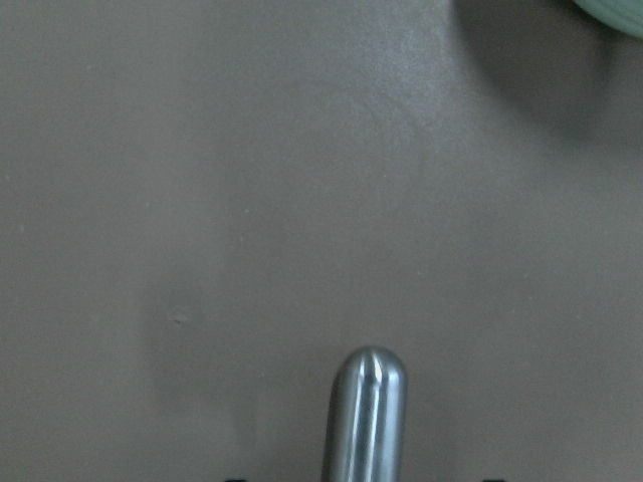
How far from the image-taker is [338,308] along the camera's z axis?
183mm

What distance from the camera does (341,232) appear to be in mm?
186

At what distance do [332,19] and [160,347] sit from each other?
15.1cm

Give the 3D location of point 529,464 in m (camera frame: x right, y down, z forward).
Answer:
(0.079, 0.086, 0.178)

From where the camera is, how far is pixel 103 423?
0.181 meters

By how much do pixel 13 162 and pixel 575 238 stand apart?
229 millimetres

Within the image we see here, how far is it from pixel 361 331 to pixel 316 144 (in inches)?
3.04

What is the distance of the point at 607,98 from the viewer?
18.8cm

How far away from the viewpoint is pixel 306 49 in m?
0.192

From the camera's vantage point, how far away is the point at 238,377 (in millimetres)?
181

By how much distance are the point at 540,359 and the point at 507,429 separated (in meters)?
0.029

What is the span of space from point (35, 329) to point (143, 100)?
4.01 inches

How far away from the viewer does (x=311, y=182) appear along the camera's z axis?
0.615ft

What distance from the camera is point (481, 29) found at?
7.54 inches

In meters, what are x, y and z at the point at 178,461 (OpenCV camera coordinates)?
(-0.056, 0.086, 0.179)

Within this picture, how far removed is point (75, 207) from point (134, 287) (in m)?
0.041

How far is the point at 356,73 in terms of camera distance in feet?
0.626

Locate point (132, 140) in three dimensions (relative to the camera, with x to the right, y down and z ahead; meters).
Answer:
(-0.078, -0.041, 0.190)
